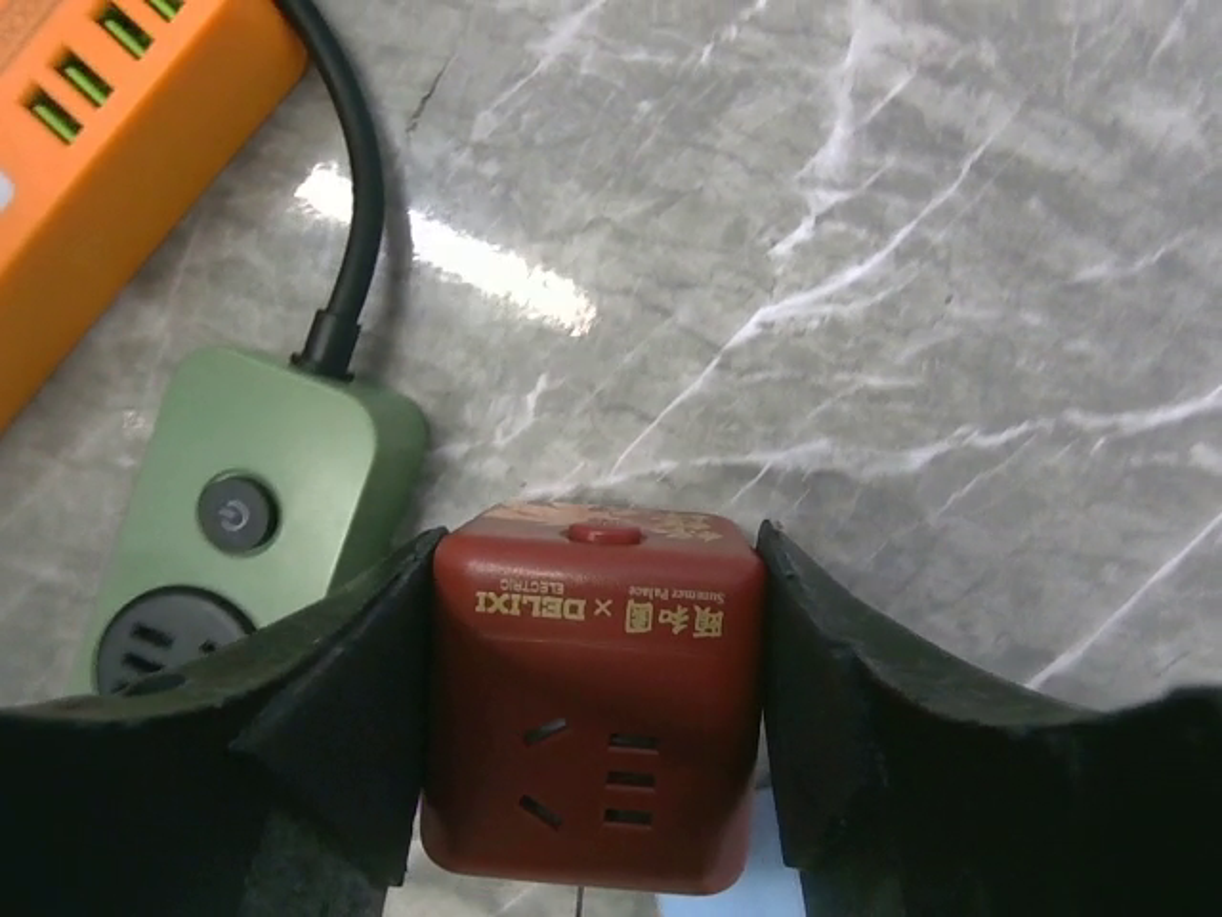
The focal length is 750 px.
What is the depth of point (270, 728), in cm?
7.6
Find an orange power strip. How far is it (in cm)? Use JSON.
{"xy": [128, 96], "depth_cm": 14.4}
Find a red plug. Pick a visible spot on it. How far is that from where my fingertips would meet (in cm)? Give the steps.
Where the fingertips would meet: at (598, 547), depth ≈ 14.9 cm
Red plug: at (596, 730), depth ≈ 11.8 cm
Ahead = object depth - fingertip depth = 11.8 - 14.9 = -3.1 cm
Right of the fingertips ≈ 0.1 cm
Down from the fingertips ≈ 2.5 cm
Distance = sqrt(ahead^2 + right^2 + down^2) = sqrt((-3.1)^2 + 0.1^2 + 2.5^2) = 4.0 cm
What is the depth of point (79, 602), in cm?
18.2
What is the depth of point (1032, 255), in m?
0.17
